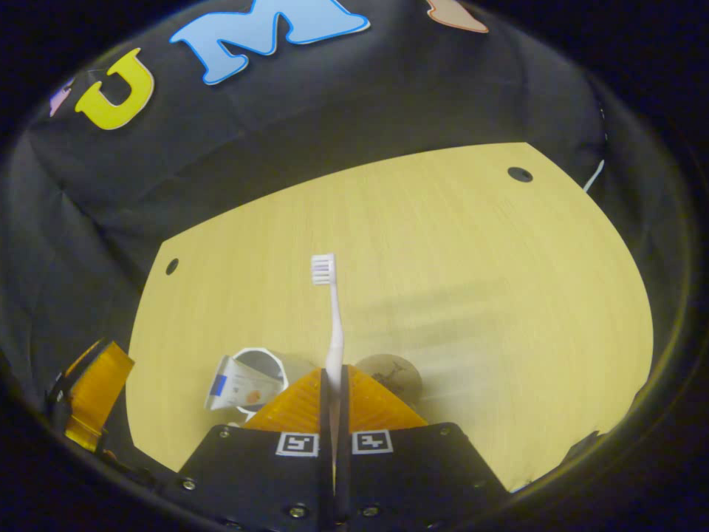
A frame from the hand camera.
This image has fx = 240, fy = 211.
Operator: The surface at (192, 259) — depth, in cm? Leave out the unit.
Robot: 50.8
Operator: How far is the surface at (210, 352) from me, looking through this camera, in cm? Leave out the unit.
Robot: 31.6
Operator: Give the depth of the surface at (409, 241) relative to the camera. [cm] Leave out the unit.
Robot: 35.7
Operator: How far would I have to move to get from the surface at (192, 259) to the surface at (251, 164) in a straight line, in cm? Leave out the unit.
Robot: 33.4
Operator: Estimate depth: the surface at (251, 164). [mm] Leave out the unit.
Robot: 581
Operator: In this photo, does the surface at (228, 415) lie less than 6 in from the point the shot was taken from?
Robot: no
